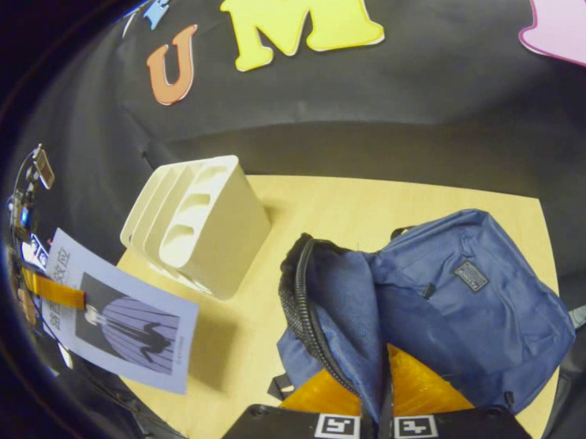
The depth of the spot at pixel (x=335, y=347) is ten centimetres.
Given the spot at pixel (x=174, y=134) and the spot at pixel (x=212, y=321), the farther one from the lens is the spot at pixel (x=174, y=134).
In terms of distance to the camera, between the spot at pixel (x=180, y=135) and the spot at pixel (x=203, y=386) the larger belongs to the spot at pixel (x=180, y=135).
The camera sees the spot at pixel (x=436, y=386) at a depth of seven centimetres.
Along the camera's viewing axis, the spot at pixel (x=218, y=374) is thirty-six centimetres out.
